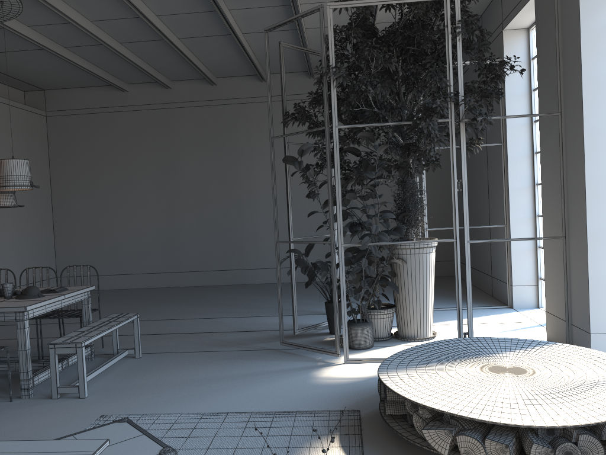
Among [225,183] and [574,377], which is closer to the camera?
[574,377]

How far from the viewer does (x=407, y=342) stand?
5.70m

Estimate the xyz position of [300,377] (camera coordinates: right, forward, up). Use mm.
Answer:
(-18, 4672, -1335)

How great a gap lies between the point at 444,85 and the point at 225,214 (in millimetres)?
6892

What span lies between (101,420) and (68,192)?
332 inches

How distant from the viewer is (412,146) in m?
5.20

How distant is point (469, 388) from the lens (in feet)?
10.3

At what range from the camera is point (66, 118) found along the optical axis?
11190 mm

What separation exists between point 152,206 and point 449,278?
6280mm

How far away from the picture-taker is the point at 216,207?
11.0 m

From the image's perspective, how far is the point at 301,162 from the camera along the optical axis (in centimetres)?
487

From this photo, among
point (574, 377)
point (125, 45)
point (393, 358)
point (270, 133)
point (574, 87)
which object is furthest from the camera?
point (125, 45)

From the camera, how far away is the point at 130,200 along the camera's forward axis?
11142 millimetres

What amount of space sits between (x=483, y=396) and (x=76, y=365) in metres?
4.18

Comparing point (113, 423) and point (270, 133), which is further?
point (270, 133)

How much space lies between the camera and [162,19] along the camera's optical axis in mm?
7541

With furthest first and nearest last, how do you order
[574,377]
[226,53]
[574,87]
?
[226,53], [574,87], [574,377]

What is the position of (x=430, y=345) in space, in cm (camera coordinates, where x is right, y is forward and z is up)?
(100, 413, -93)

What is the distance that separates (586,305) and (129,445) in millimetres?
3817

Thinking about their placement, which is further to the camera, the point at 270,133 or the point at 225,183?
the point at 225,183

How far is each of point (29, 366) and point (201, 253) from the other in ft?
21.7

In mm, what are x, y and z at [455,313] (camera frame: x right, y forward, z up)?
(2045, 7045, -1156)

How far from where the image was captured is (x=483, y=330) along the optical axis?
6.06 m
